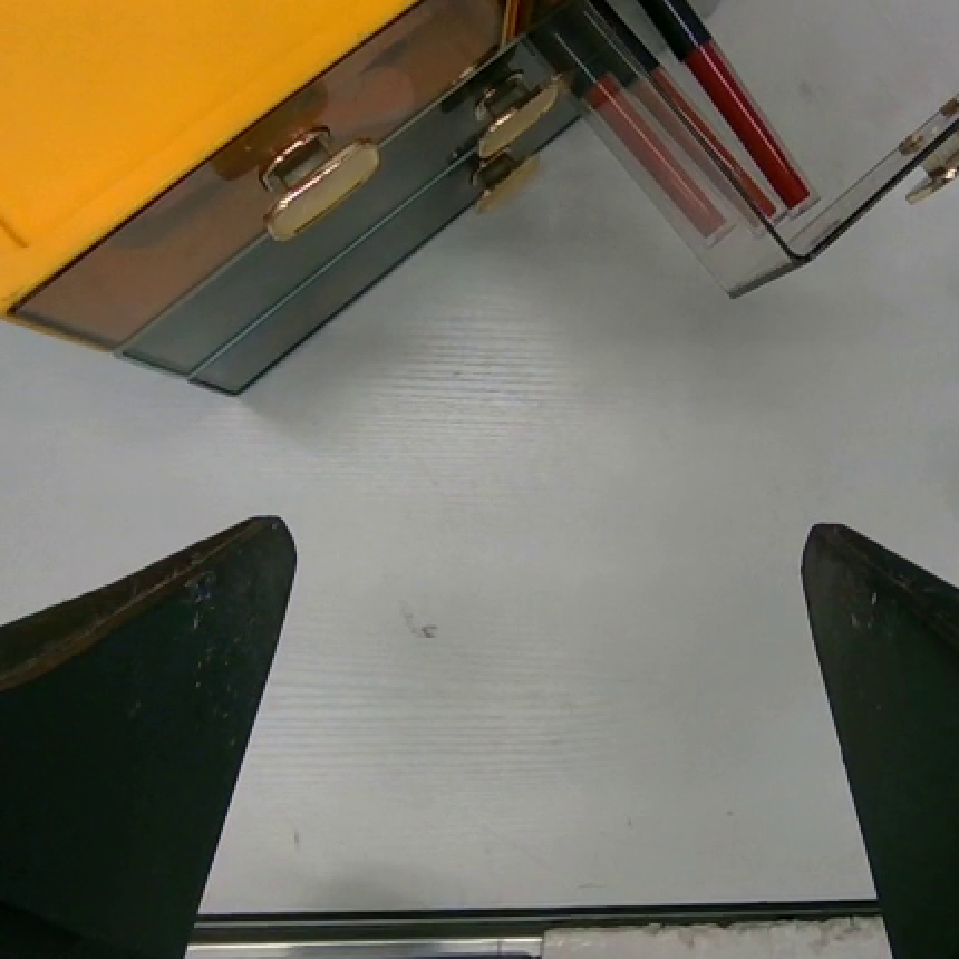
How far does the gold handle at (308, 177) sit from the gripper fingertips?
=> Approximately 14.3 cm
